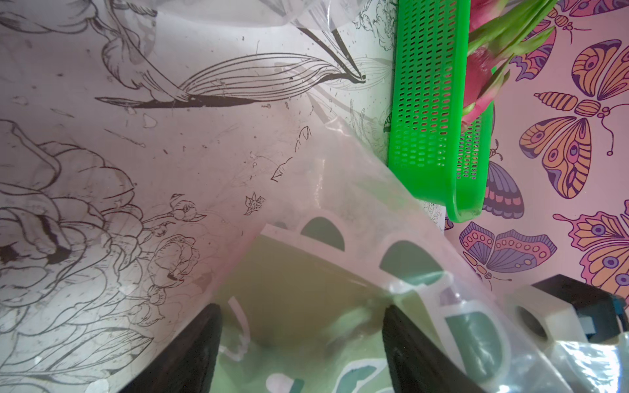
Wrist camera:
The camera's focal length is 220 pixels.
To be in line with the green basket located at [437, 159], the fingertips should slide 164 millimeters to the right.
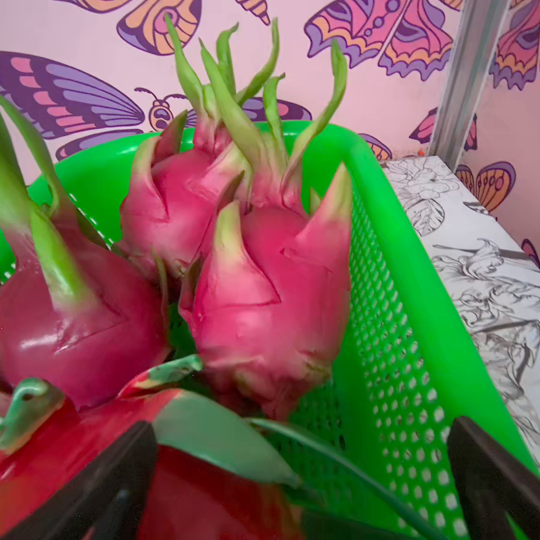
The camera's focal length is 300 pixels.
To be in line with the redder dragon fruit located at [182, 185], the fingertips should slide 87 millimeters to the left.
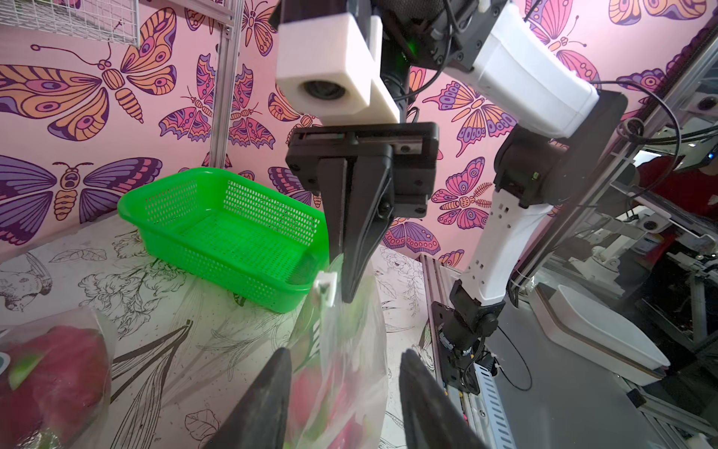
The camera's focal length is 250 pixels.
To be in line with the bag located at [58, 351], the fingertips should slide 272 millimeters to the left.
